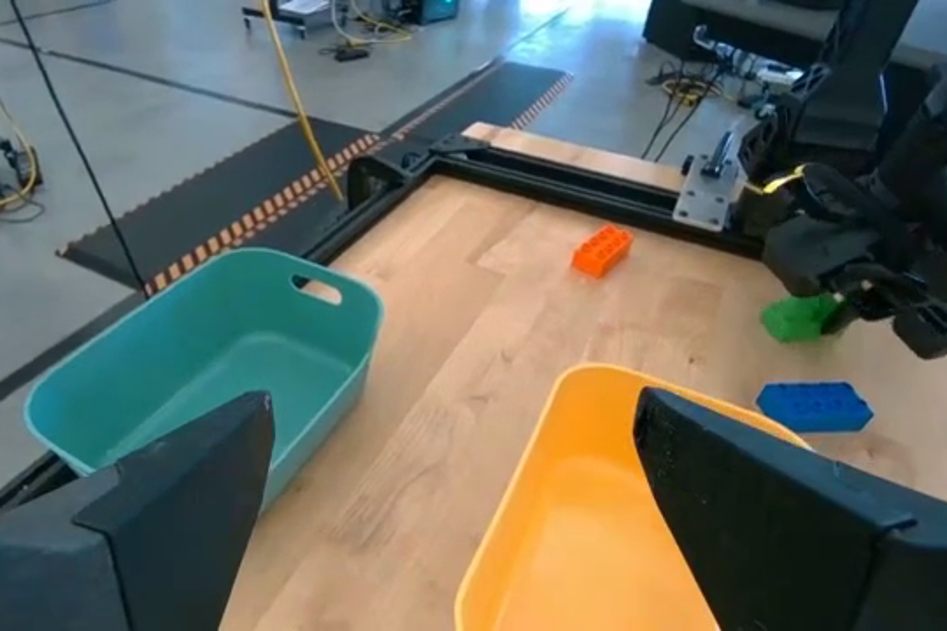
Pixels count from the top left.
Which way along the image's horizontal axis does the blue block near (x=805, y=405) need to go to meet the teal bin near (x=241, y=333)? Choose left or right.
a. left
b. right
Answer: a
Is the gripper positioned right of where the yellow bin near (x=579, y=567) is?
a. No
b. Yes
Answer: a
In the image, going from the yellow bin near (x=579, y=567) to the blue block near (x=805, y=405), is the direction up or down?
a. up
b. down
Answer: a
